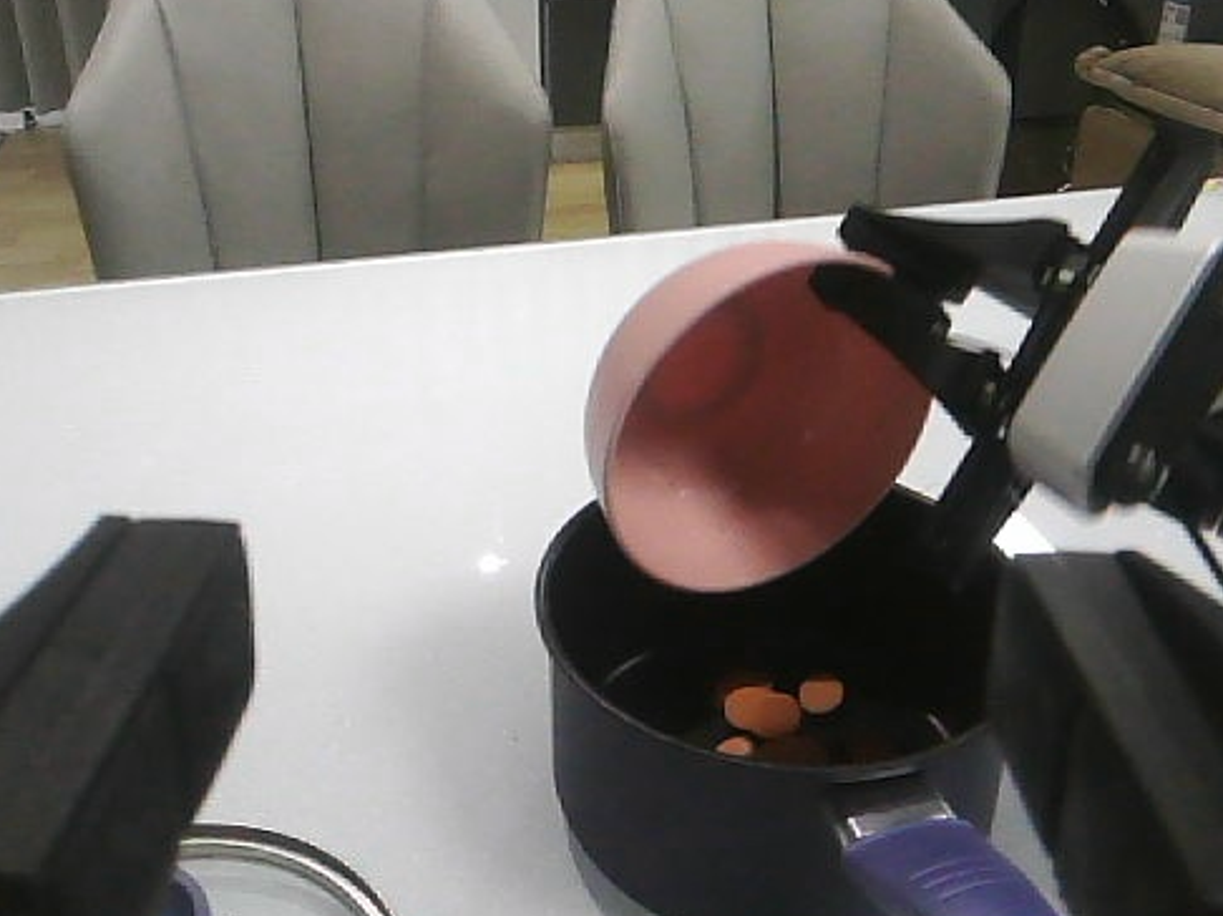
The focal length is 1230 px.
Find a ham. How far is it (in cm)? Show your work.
Location: (773, 703)
Edges: (725, 712), (801, 712)
Size in pixels = 801 - 725 = 76 px
Actual size: about 2.9 cm
Depth = focal length * actual size / size in pixels = 1230 * 2.9 / 76 = 46.9 cm
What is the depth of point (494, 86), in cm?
129.6
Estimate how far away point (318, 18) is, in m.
1.331
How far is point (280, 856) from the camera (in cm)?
42.2
